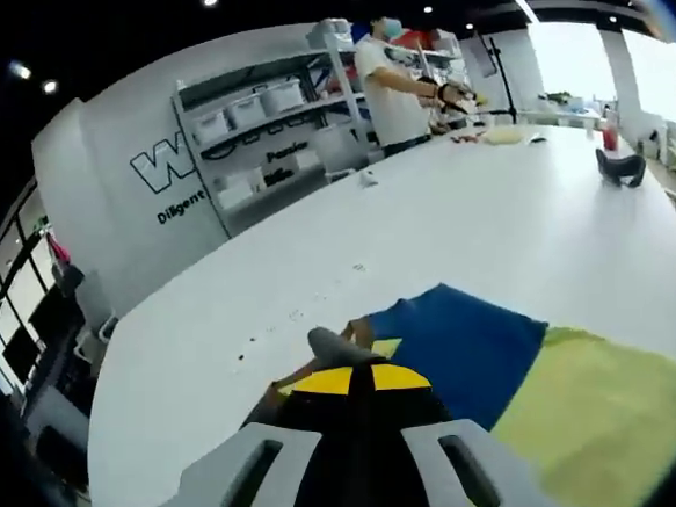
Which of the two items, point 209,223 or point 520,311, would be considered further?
point 209,223

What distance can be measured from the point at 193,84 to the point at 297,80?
2.881 ft

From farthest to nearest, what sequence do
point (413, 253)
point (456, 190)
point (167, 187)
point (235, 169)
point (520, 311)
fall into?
1. point (235, 169)
2. point (167, 187)
3. point (456, 190)
4. point (413, 253)
5. point (520, 311)

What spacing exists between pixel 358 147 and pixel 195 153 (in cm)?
143.9

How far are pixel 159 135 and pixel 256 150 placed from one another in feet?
3.54

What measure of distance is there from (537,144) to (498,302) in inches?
36.36

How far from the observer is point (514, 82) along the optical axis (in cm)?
300.6

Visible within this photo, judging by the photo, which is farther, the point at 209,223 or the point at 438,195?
the point at 209,223

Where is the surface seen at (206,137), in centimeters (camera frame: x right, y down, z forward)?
(-102.6, -88.7, 154.9)

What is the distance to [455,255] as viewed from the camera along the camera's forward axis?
32.9 centimetres

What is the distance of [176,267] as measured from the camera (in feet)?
6.71

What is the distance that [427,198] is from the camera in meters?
0.54

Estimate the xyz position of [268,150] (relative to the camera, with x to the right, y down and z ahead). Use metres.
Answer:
(-0.752, -1.091, 2.380)

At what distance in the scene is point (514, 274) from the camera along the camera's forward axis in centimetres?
25.1

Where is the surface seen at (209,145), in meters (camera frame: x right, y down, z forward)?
(-0.962, -0.788, 1.509)

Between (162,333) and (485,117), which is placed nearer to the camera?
(162,333)

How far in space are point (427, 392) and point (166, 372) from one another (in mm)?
439

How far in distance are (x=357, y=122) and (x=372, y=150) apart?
1.201 feet

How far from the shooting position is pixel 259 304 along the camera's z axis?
1.311 ft

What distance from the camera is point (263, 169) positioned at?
2.40 m

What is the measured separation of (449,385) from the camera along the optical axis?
0.17 metres

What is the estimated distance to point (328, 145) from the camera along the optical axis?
200.5cm

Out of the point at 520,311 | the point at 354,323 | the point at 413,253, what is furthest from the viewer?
the point at 413,253
